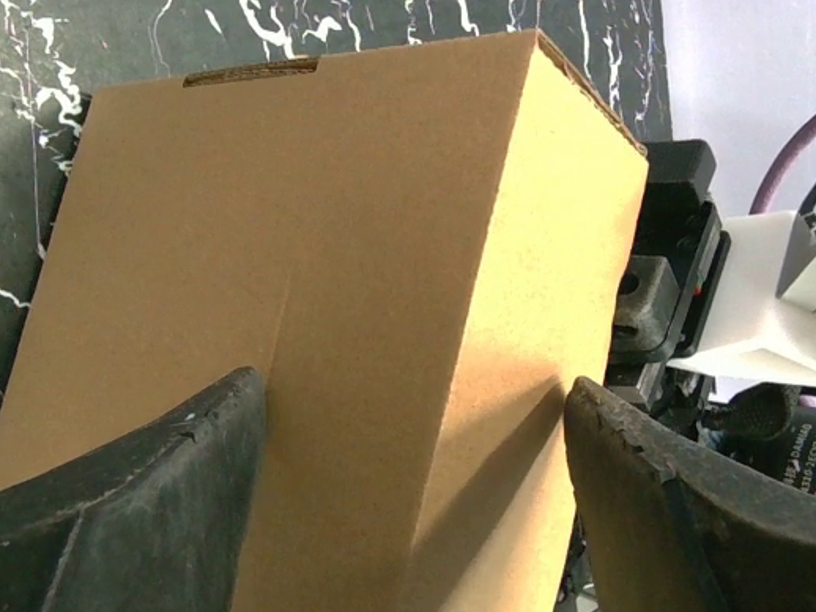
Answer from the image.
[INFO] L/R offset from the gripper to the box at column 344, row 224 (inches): left: 0.6
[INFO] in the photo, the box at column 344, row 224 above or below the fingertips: above
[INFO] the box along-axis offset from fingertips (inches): 0.8
